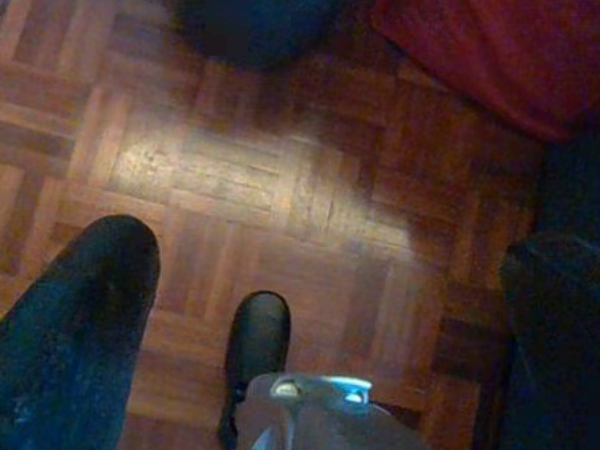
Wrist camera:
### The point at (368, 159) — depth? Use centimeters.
68

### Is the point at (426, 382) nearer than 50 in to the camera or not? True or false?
true

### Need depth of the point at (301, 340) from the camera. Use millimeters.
647

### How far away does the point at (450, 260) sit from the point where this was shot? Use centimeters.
69

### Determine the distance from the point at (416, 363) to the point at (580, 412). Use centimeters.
62

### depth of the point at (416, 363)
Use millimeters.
670

